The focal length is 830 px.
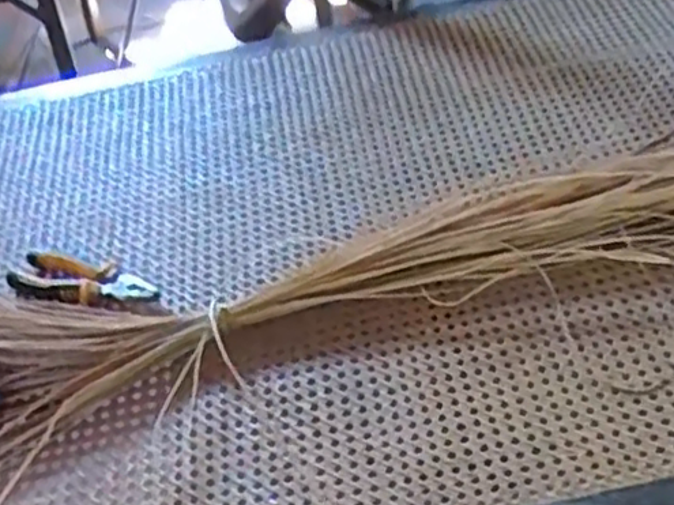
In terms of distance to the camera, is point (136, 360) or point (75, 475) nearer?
point (75, 475)

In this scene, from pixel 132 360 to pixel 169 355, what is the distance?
0.109 feet

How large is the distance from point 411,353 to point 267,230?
234 mm

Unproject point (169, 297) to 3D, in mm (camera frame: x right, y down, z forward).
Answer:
(-160, 43, 810)

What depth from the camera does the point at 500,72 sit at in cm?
97.2

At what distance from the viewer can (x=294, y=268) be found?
0.797 m

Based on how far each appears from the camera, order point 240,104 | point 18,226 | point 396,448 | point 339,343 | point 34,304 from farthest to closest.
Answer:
point 240,104 → point 18,226 → point 34,304 → point 339,343 → point 396,448

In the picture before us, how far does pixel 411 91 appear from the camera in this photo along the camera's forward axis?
38.37 inches

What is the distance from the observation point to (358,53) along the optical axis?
1.052 meters

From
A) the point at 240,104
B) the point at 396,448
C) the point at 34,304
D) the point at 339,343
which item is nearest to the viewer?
the point at 396,448

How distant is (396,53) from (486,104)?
6.34 inches

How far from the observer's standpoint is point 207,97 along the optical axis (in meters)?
1.048

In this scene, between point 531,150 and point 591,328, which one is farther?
point 531,150

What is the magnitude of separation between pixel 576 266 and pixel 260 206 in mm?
340

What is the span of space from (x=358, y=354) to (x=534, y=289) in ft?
0.540

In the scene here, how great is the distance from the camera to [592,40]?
39.58 inches

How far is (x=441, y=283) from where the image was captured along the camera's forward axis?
2.420 feet

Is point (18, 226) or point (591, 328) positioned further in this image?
point (18, 226)

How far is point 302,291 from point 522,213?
0.699 ft

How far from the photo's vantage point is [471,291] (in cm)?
72.8

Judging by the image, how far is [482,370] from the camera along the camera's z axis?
0.674m

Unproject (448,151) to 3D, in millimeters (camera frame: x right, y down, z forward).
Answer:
(119, -107, 884)

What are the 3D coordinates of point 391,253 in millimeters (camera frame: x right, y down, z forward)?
(50, 1, 761)
